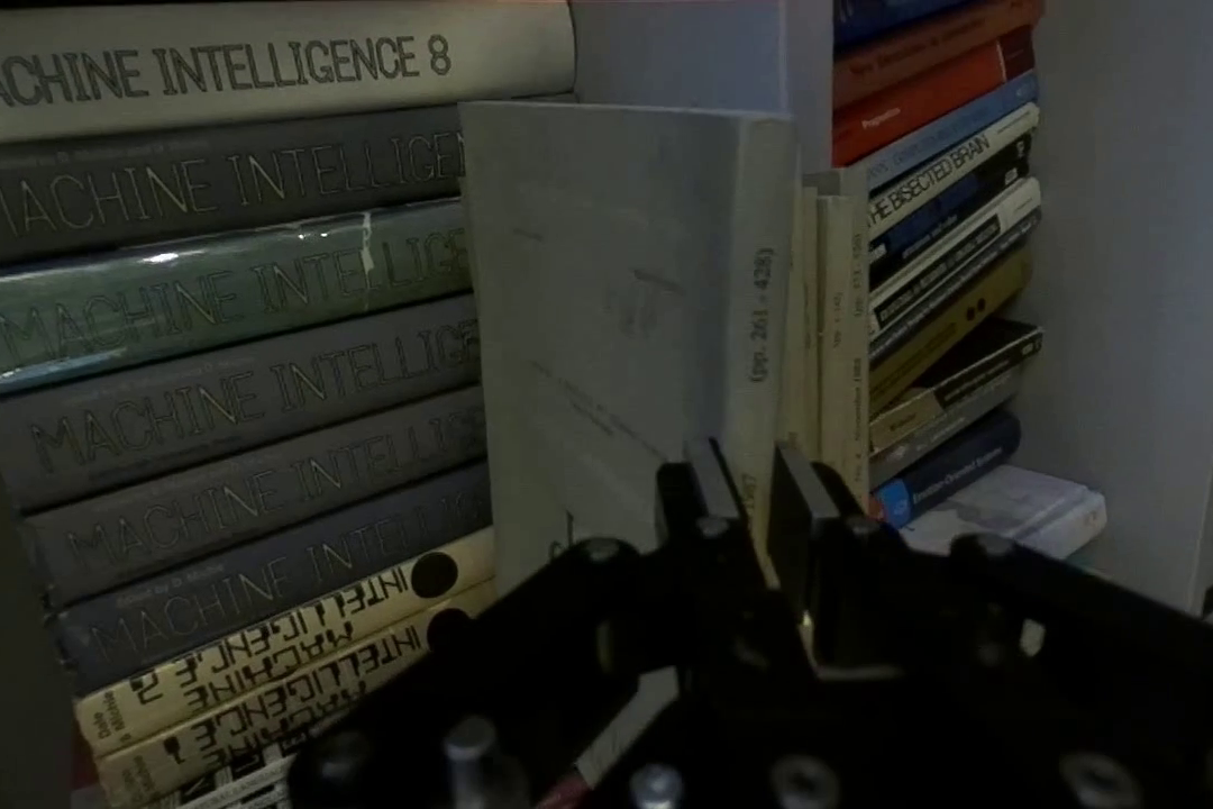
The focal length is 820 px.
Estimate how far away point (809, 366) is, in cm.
25.0
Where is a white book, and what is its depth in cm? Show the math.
Location: (1046, 512)
Edges: (936, 507), (1106, 516)
Size in the image = √((1106 - 936)² + (516 - 507)²) = 170 px
Physical size ≈ 12.5 cm
Distance from the camera = focal length × physical size / size in the image = 820 × 12.5 / 170 = 60.3 cm
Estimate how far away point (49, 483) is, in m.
0.30
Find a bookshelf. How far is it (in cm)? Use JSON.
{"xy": [1161, 71], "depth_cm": 52.0}
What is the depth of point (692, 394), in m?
0.18
